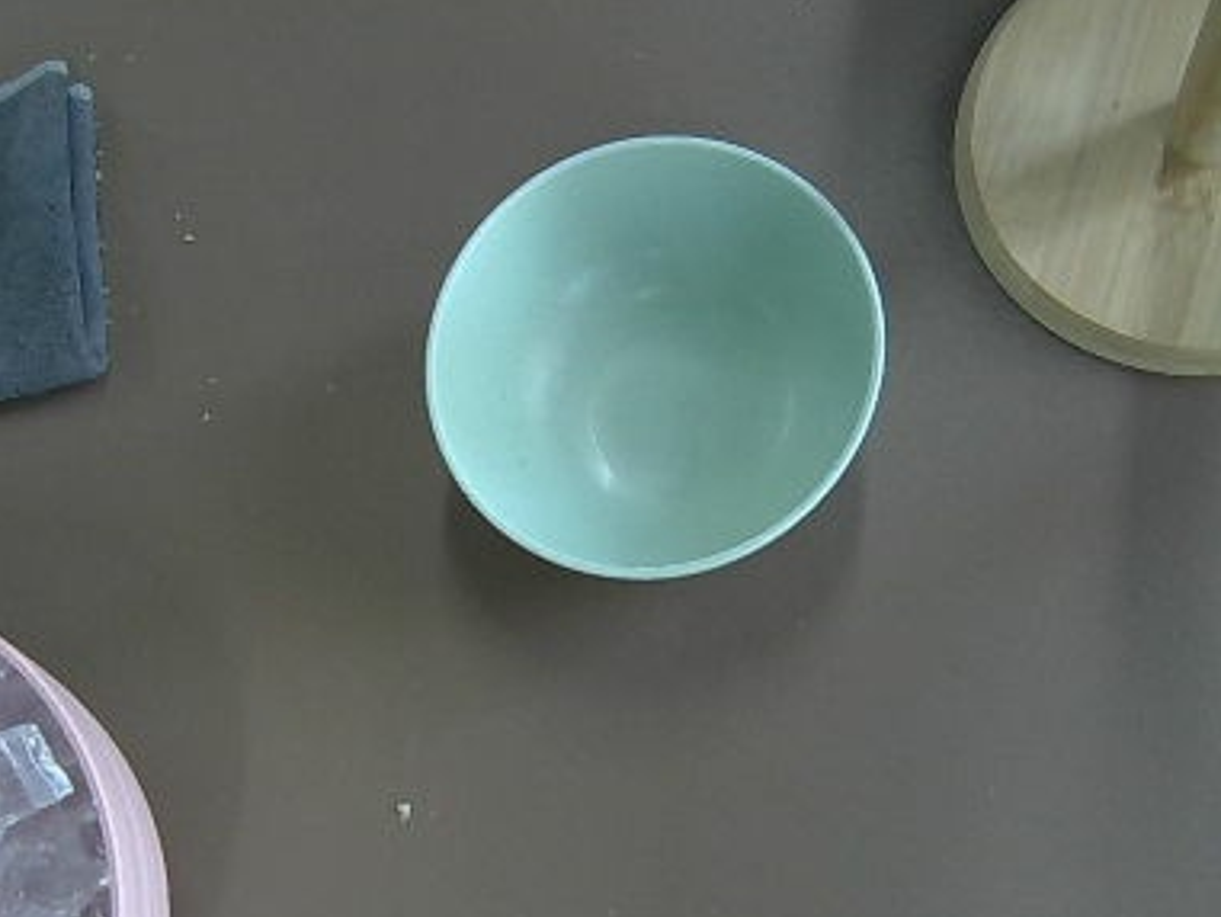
Would a ruler show the pale green bowl near <661, 325> as wider than 0.07 metres?
1) Yes 2) No

1)

At what distance from the camera does the pale green bowl near <661, 325> appear?
1) 0.477 metres 2) 0.276 metres

1)

